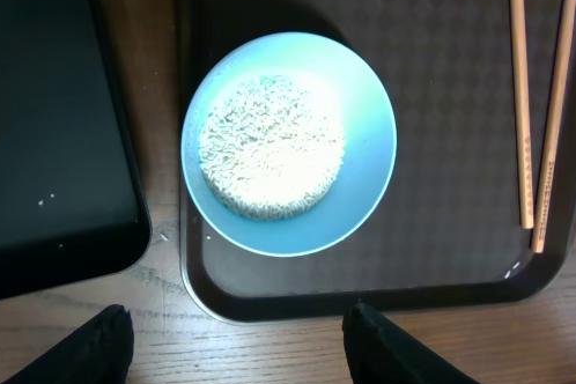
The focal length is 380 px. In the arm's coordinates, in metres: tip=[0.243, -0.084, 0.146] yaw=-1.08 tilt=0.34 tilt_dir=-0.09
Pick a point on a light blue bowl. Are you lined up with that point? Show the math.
Light blue bowl: at (300, 56)
Spot straight below the gripper: (189, 204)
Offset right in the picture ≈ 0.062 m
Offset up in the picture ≈ 0.089 m
Picture right, in the arm's axes = (cos(yaw), sin(yaw)) = (cos(-1.08), sin(-1.08)) = (0.471, -0.882)
Picture up, in the arm's axes = (-sin(yaw), cos(yaw)) = (0.882, 0.471)
Move = offset right * picture right + offset up * picture up = 0.062 * (0.471, -0.882) + 0.089 * (0.882, 0.471) = (0.108, -0.013) m
Target = tip + move = (0.243, -0.084) + (0.108, -0.013) = (0.351, -0.097) m
Distance to move = sqrt(0.108^2 + (-0.013)^2) = 0.109 m
Lined up (within 0.02 m)? 0.109 >= 0.02, so no
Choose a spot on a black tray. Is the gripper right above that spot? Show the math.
Black tray: at (436, 253)
Spot straight below the gripper: (189, 204)
Offset right in the picture ≈ 0.189 m
Offset up in the picture ≈ -0.045 m
Picture right, in the arm's axes = (cos(yaw), sin(yaw)) = (cos(-1.08), sin(-1.08)) = (0.471, -0.882)
Picture up, in the arm's axes = (-sin(yaw), cos(yaw)) = (0.882, 0.471)
Move = offset right * picture right + offset up * picture up = 0.189 * (0.471, -0.882) + (-0.045) * (0.882, 0.471) = (0.049, -0.188) m
Target = tip + move = (0.243, -0.084) + (0.049, -0.188) = (0.292, -0.272) m
Distance to move = sqrt(0.049^2 + (-0.188)^2) = 0.194 m
Lined up (within 0.02 m)? 0.194 >= 0.02, so no
